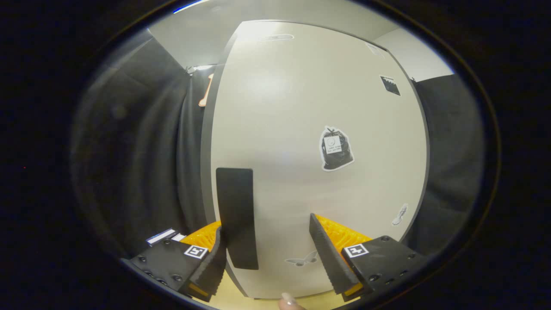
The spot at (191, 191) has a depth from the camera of 62 cm.
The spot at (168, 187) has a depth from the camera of 58 cm.
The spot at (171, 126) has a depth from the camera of 60 cm.
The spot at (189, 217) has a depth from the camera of 61 cm.
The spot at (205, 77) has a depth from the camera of 65 cm.
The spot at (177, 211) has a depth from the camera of 60 cm.
